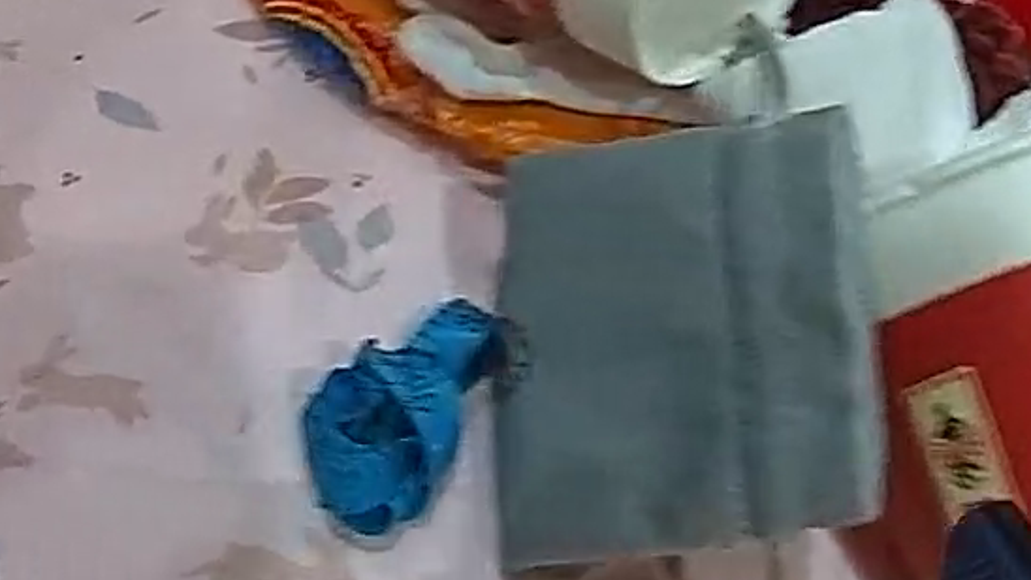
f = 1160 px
(1) Which side of the image should the grey pouch move toward to become horizontally centred?
Solution: left
(2) For the blue crumpled scrap, the stationary target, which direction must the grey pouch be moved horizontally in the image?
Solution: left
(3) I'm curious, is the blue crumpled scrap wider than 6 cm? True or false?
Solution: False.
